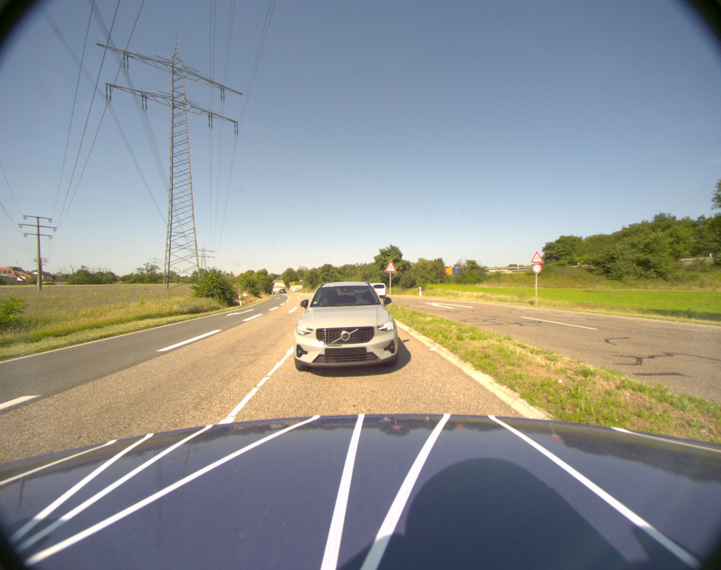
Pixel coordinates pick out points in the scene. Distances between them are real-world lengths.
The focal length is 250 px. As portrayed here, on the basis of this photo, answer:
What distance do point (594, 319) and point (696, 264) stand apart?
4883 cm

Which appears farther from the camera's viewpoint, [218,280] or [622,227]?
[622,227]

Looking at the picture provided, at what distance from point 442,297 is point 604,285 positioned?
99.2ft

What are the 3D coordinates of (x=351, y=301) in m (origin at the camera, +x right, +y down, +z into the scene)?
(-0.29, 0.40, 7.20)

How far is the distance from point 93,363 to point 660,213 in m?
109

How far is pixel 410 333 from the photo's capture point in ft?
26.2

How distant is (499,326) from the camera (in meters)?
9.25

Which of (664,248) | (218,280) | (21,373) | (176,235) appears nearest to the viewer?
(21,373)

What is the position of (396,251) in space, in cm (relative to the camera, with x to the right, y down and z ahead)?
(646, -668, 4700)

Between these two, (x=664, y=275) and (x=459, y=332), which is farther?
(x=664, y=275)

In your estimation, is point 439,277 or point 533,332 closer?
point 533,332

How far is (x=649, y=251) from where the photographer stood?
40104mm

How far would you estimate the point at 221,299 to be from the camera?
87.1 feet

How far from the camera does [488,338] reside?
6.65m

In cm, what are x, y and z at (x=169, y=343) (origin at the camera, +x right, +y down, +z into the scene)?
(-622, 181, 818)

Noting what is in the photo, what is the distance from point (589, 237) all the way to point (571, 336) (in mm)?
97407

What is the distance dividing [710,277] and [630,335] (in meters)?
49.5

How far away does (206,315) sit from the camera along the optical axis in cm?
1725

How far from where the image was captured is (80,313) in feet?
51.0

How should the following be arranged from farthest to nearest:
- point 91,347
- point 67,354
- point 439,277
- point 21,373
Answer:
point 439,277
point 91,347
point 67,354
point 21,373

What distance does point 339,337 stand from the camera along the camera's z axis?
3.87 metres

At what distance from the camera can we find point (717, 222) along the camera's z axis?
341 inches

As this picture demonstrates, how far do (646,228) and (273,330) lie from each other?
316 feet
